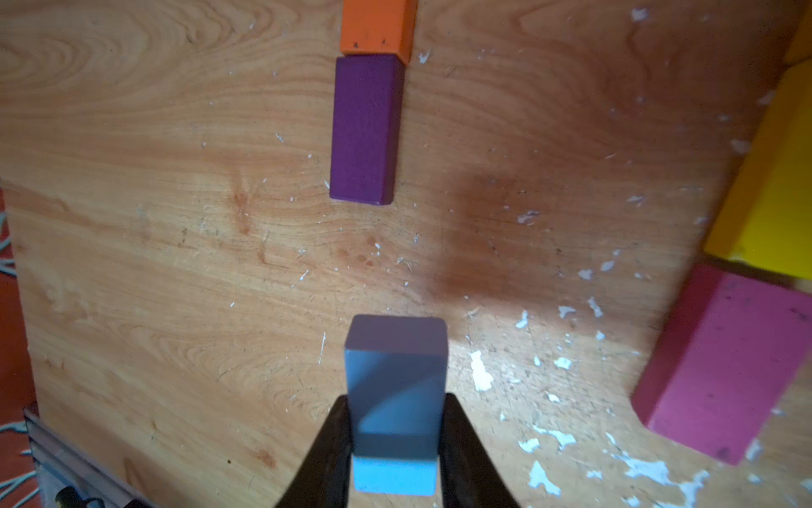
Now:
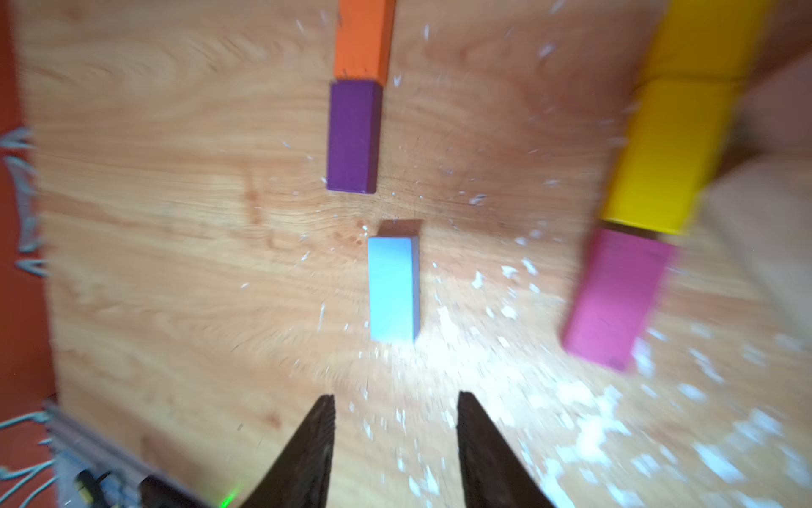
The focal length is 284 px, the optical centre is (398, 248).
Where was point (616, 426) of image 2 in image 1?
out of view
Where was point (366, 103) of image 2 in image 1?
[383, 87]
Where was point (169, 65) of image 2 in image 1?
[139, 38]
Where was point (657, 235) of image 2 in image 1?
[795, 282]
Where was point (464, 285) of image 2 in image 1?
[505, 325]
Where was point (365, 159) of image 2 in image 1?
[381, 161]
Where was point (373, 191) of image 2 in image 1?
[389, 201]
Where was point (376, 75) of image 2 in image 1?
[396, 49]
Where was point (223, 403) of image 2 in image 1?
[210, 433]
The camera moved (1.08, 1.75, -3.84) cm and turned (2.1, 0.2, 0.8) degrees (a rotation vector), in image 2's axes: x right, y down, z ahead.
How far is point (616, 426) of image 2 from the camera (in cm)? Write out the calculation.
Same point in image 1: out of view, so can't triangulate
Depth ~ 15.4 cm
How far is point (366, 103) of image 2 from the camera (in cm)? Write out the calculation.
Same point in image 1: (383, 87)
Lens distortion: small, but non-square pixels can throw off triangulation
Depth ~ 16.8 cm
